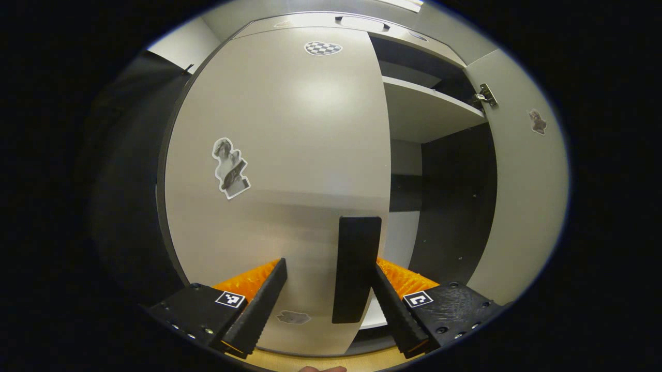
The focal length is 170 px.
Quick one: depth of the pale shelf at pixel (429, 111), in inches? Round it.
Roughly 8 inches.
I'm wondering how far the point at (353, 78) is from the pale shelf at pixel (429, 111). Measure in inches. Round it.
Roughly 7 inches.
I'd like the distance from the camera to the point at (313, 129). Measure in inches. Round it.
Roughly 5 inches.
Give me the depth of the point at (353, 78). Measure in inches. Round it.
Roughly 5 inches.
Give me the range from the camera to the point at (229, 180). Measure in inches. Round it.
Roughly 5 inches.
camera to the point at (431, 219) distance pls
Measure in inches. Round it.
Roughly 15 inches.
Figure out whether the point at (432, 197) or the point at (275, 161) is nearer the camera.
The point at (275, 161).
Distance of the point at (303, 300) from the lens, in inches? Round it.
Roughly 5 inches.
